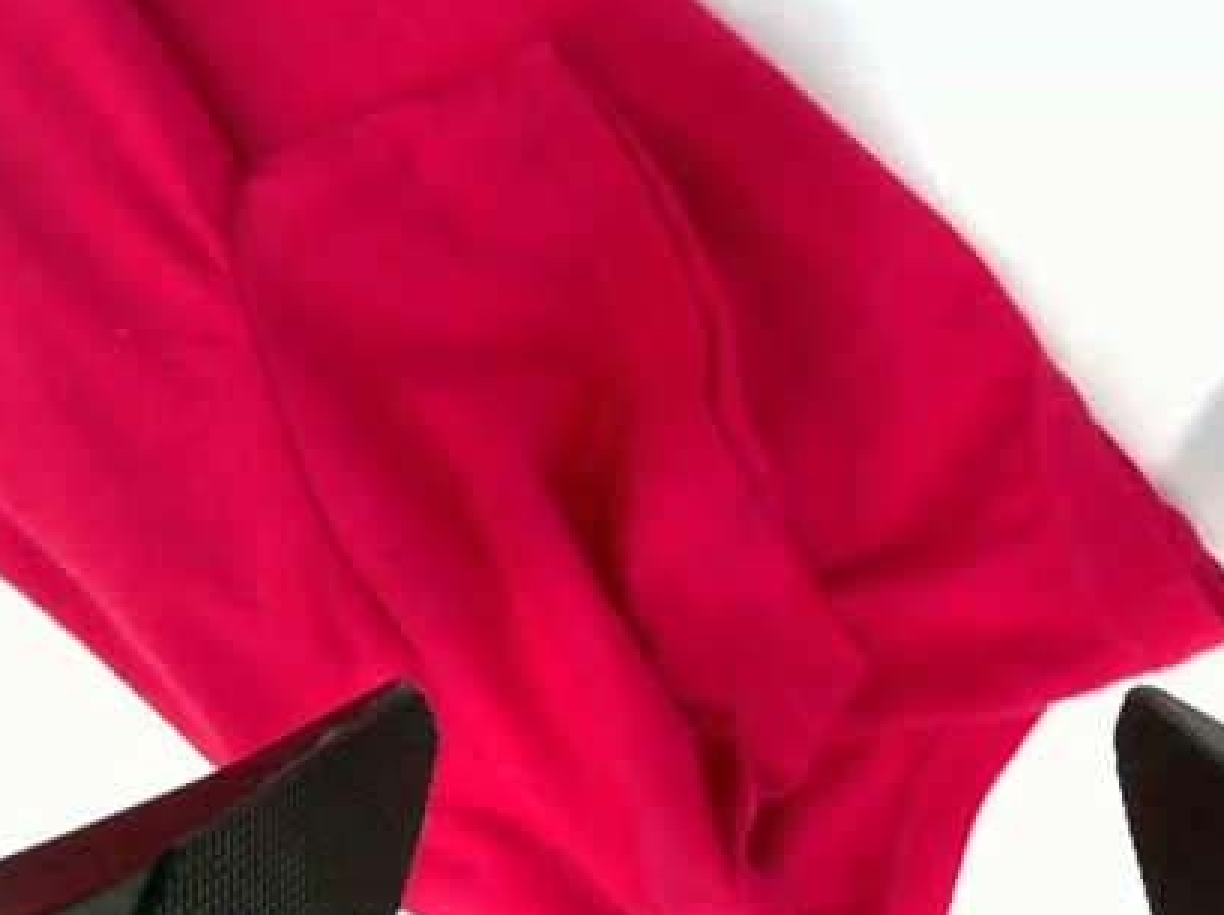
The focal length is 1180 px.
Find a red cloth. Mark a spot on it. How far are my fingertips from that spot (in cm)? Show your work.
Where the fingertips would meet: at (766, 708), depth ≈ 14.9 cm
Red cloth: at (348, 285), depth ≈ 22.2 cm
Ahead = object depth − fingertip depth = 22.2 − 14.9 = 7.3 cm
Right of the fingertips ≈ -8.1 cm
Down from the fingertips ≈ -7.2 cm
Straight-line distance = √(ahead² + right² + down²) = √(7.3² + (-8.1)² + (-7.2)²) = 13.1 cm
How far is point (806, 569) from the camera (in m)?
0.26
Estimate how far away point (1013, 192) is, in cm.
25.9
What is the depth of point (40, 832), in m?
0.25
